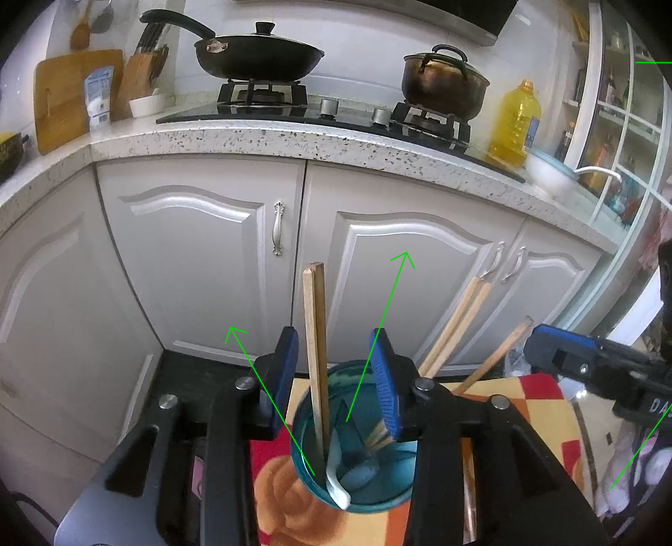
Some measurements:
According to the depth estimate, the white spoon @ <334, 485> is 13.2 cm from the camera.
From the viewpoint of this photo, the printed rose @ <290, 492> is 20.7 cm away.
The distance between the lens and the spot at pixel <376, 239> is 45.5 cm.
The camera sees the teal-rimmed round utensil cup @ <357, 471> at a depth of 16.2 cm.
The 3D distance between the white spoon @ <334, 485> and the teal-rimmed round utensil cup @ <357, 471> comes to 3.8 cm.
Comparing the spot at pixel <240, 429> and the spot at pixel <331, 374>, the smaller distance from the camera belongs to the spot at pixel <240, 429>.
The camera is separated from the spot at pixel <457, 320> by 16.7 cm.
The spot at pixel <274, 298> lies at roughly 55.2 cm from the camera.
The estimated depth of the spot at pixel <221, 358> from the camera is 73.7 cm.
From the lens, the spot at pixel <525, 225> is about 42.1 cm away.
